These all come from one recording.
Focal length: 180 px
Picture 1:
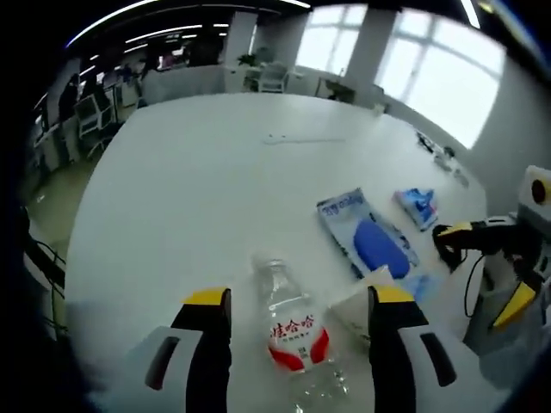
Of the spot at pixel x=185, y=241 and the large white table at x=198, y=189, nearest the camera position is the spot at pixel x=185, y=241.
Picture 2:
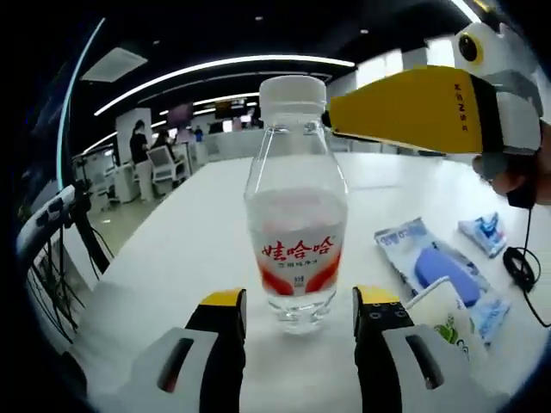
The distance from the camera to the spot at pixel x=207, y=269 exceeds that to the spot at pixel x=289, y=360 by 9.4 cm.
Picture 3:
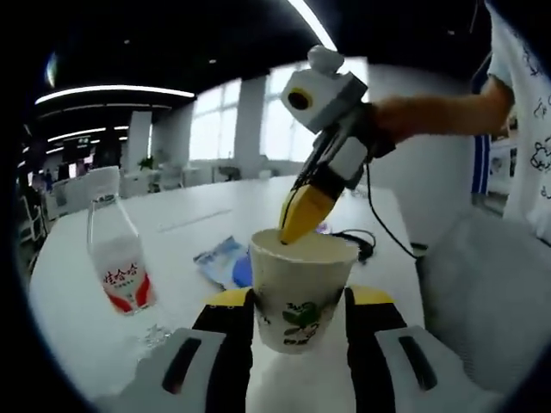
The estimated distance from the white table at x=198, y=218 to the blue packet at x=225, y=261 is 27.9 cm.
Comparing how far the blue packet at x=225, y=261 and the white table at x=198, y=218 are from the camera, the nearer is the blue packet.
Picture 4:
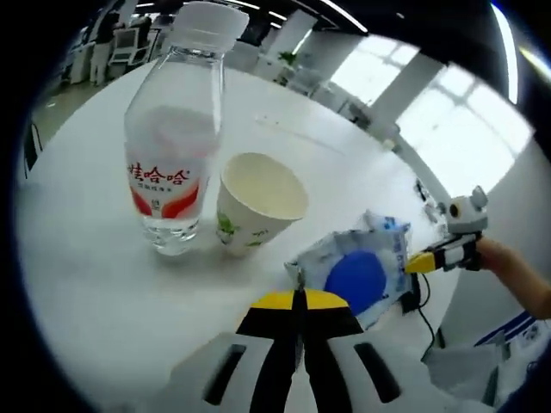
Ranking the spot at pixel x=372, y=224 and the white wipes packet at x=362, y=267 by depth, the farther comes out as the spot at pixel x=372, y=224.
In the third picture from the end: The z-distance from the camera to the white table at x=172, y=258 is 21.6 cm.
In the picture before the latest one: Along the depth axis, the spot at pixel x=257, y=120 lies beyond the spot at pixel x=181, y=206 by 222.2 cm.
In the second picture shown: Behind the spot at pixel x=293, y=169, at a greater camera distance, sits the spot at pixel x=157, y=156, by 198.3 cm.
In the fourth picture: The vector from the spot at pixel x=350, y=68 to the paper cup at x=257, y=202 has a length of 419.3 cm.
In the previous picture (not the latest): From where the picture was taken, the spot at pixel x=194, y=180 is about 298.1 cm away.
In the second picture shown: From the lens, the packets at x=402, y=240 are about 21.8 cm away.
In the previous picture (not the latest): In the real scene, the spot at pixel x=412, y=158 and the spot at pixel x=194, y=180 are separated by 353.5 cm, point to point.
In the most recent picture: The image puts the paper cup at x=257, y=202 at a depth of 17.8 cm.
